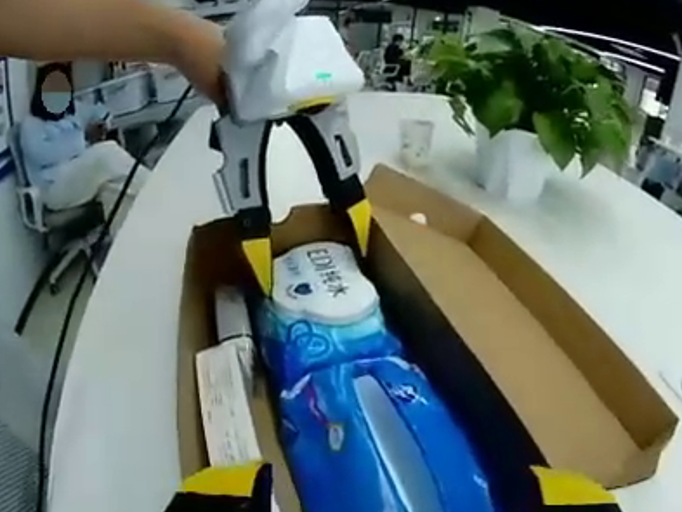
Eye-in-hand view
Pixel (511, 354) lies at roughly 20.5 cm from the camera.
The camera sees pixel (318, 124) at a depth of 24.9 cm.
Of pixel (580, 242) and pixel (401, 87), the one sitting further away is pixel (401, 87).
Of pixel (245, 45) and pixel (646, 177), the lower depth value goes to pixel (245, 45).
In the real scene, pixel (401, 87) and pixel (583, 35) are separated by 318.8 cm, point to point.
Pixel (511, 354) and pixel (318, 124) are 20.3 cm apart.
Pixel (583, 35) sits 414.0 cm from the camera.
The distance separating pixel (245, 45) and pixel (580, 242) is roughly 51.7 cm.
